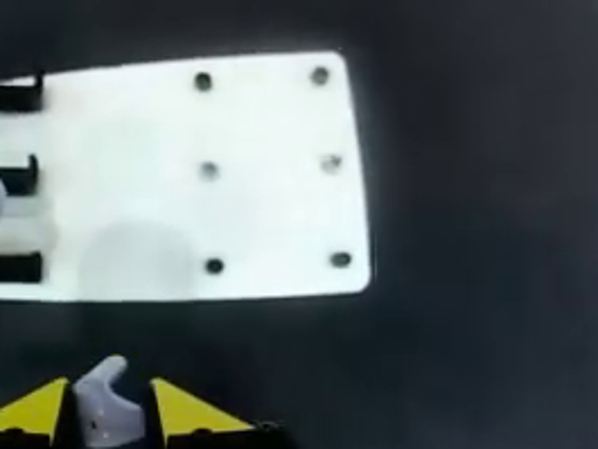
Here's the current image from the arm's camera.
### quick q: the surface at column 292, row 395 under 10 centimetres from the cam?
No

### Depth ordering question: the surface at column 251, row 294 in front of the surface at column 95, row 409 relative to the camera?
No

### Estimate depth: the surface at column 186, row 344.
Roughly 29.1 centimetres

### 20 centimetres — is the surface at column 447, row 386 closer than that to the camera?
No

